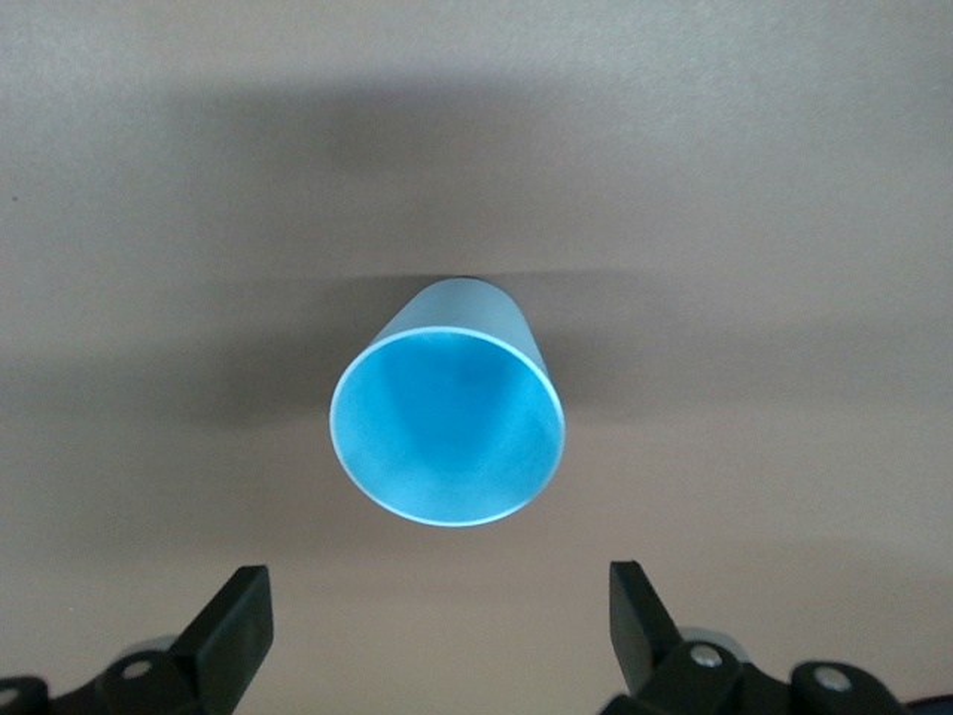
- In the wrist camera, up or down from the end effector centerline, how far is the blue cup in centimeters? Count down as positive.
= -2
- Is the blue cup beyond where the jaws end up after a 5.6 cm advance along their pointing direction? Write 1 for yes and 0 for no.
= 1
